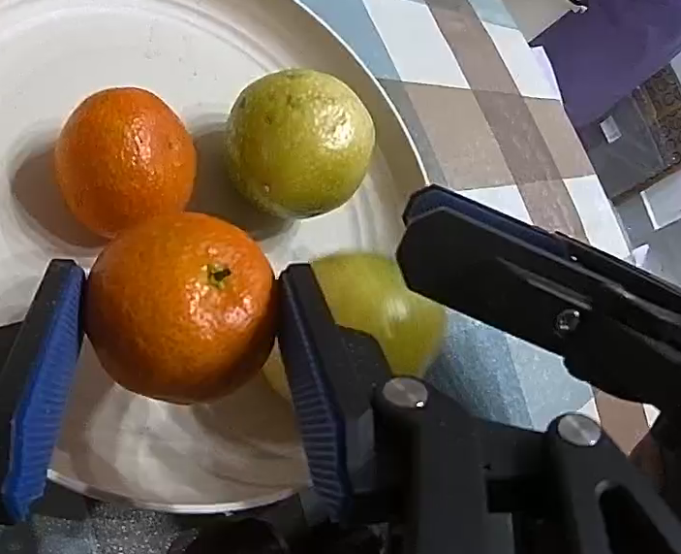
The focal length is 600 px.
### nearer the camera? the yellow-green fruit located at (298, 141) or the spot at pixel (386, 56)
yellow-green fruit located at (298, 141)

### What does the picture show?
A gripper is around an orange fruit above a cream plate that holds other orange and green fruits, on a checked cloth.

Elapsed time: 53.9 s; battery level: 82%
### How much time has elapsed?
The elapsed time is 53.9 s.

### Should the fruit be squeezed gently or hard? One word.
Gently

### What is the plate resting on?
The plate is on a checked cloth.

